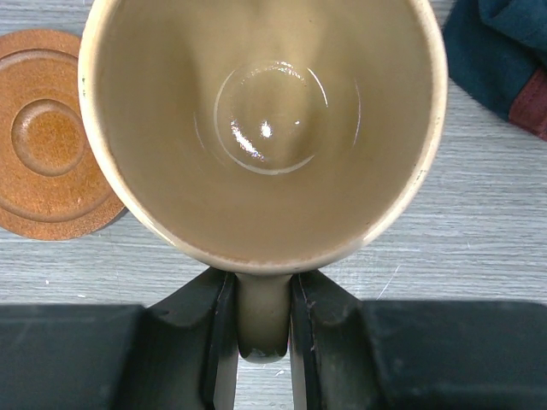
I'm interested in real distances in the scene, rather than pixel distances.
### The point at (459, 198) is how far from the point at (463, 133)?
4 centimeters

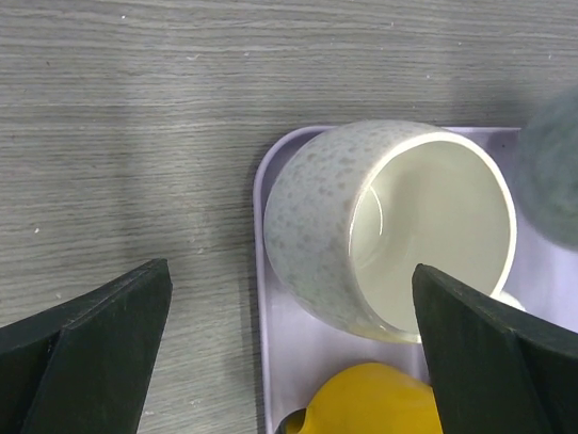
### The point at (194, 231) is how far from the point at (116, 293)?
10 centimeters

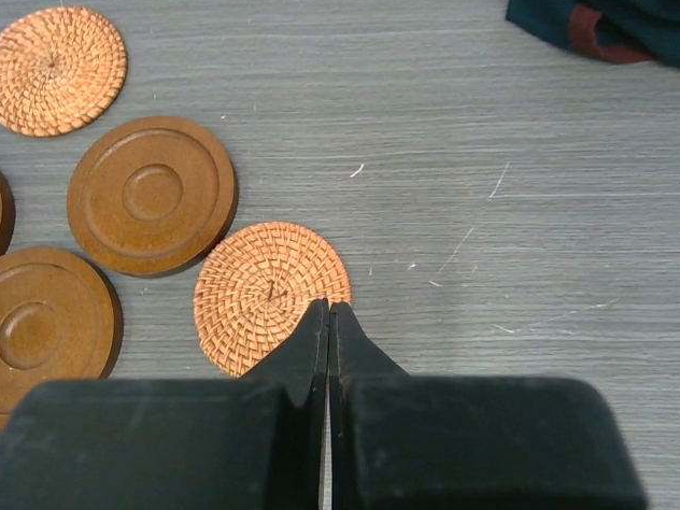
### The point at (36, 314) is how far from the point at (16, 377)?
4 centimeters

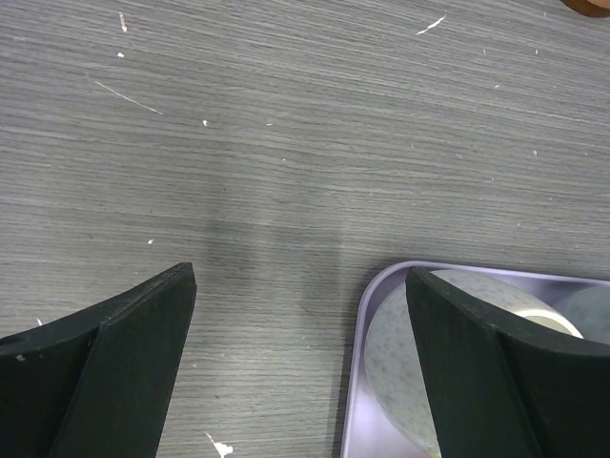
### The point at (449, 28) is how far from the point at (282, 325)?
22 centimeters

